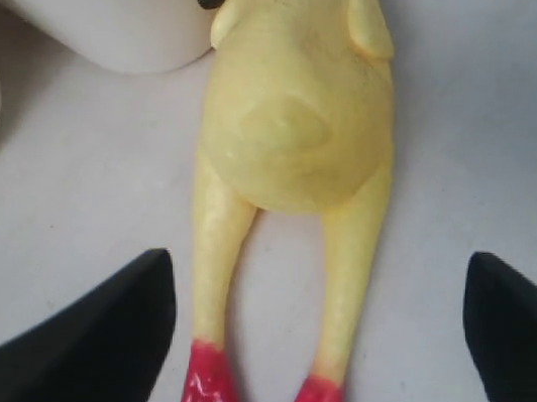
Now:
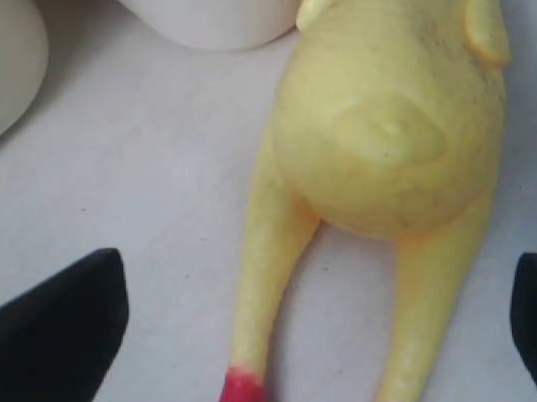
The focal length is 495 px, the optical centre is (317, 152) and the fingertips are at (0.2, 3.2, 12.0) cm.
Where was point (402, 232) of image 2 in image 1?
[315, 206]
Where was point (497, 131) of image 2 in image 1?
[381, 115]
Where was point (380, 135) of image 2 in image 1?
[275, 130]
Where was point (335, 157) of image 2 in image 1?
[246, 152]
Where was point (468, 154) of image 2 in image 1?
[353, 136]
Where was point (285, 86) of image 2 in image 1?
[205, 98]
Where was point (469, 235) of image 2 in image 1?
[375, 201]
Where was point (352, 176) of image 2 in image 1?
[262, 166]
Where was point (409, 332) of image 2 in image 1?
[336, 290]
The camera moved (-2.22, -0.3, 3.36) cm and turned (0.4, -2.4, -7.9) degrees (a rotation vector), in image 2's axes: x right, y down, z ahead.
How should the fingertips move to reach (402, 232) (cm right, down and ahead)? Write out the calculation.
Match in image 1: (315, 206)
Lens distortion: small
With the camera's turn undone = (315, 206) rotated by (-0.4, 2.4, 7.9) degrees = (328, 210)
Disparity in x = 328 − 402 = -74 px
Pixels from centre = 328 − 317 = 11 px
Depth = (focal length × move right − pixels from centre × move ahead) / disparity = (495 × (-2.22) − 11 × 3.36) / (-74) = (-1098.9 − 36.96) / (-74) = -1135.86 / (-74) = 15.3 cm
Right of the camera = (x − centre x) × depth / focal length = (402 − 317) × 15.3 / 495 = 2.6 cm
Down from the camera = (y − centre y) × depth / focal length = (232 − 152) × 15.3 / 495 = 2.5 cm
Offset = (right, down, depth) − fingertips = (2.6, 2.5, 15.3) − (0.2, 3.2, 12.0) = (2.4, -0.7, 3.3) cm
Between the fingers? no
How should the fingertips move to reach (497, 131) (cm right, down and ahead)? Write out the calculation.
Match in image 1: (381, 115)
Lens distortion: small
With the camera's turn undone = (381, 115) rotated by (-0.4, 2.4, 7.9) degrees = (406, 129)
Disparity in x = 406 − 497 = -91 px
Pixels from centre = 406 − 317 = 89 px
Depth = (focal length × move right − pixels from centre × move ahead) / disparity = (495 × (-2.22) − 89 × 3.36) / (-91) = (-1098.9 − 299.04) / (-91) = -1397.94 / (-91) = 15.4 cm
Right of the camera = (x − centre x) × depth / focal length = (497 − 317) × 15.4 / 495 = 5.6 cm
Down from the camera = (y − centre y) × depth / focal length = (131 − 152) × 15.4 / 495 = -0.7 cm
Offset = (right, down, depth) − fingertips = (5.6, -0.7, 15.4) − (0.2, 3.2, 12.0) = (5.4, -3.9, 3.4) cm
Between the fingers? no
